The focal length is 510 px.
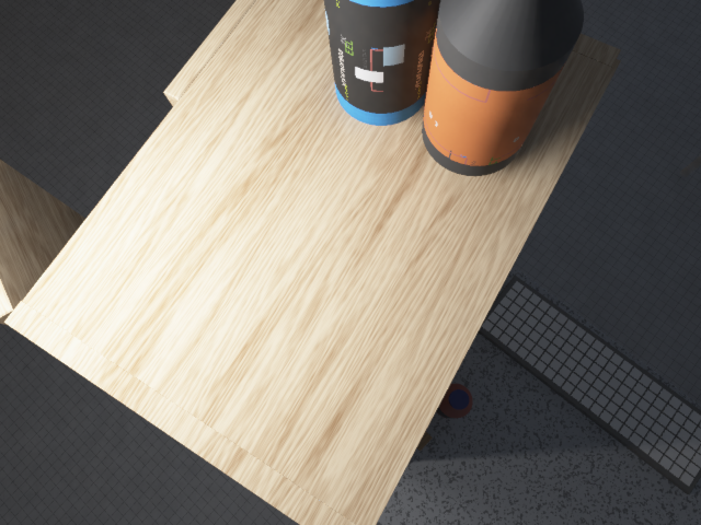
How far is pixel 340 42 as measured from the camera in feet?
0.975

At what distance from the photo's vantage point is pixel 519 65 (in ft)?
0.788

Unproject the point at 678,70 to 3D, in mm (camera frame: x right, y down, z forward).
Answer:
(1258, -737, 1963)

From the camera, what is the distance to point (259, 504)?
5.200 ft

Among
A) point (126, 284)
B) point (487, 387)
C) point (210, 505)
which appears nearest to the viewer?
point (126, 284)

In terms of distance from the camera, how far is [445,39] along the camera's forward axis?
25.3 centimetres

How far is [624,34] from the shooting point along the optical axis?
2.024 meters

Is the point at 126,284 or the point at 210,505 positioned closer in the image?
the point at 126,284

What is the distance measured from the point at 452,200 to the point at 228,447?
0.210 meters

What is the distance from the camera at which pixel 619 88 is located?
1.954m

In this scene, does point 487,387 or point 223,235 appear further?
point 487,387

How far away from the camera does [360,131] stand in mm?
361

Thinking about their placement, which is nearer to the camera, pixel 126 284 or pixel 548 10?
pixel 548 10

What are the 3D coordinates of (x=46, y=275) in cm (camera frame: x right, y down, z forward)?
(-20.2, 0.8, 34.1)

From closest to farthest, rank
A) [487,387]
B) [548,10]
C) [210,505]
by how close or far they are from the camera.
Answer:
[548,10], [487,387], [210,505]

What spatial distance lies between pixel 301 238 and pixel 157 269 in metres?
0.098

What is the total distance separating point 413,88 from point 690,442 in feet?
2.811

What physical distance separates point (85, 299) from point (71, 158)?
193.6 cm

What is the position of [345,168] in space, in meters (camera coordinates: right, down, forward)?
(-0.003, -0.065, 0.353)

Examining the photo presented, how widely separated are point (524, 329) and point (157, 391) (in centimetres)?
75.4

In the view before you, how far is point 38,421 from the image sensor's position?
169.5 centimetres

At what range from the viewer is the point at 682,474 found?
848mm

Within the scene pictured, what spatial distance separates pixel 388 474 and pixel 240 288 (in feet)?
0.476
